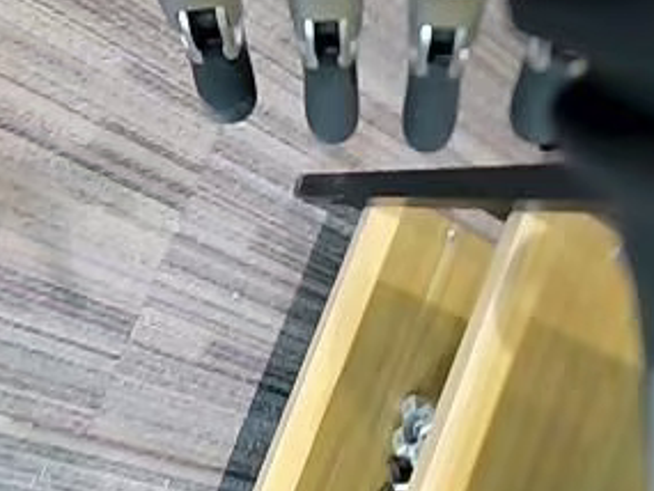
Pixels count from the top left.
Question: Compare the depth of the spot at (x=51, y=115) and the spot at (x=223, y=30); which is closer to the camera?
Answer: The nearer one is the spot at (x=223, y=30).

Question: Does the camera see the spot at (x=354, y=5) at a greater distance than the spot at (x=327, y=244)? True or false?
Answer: false

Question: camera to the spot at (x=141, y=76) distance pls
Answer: It's 24.5 inches away.

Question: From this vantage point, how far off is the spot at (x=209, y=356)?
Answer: The depth is 26.4 inches.

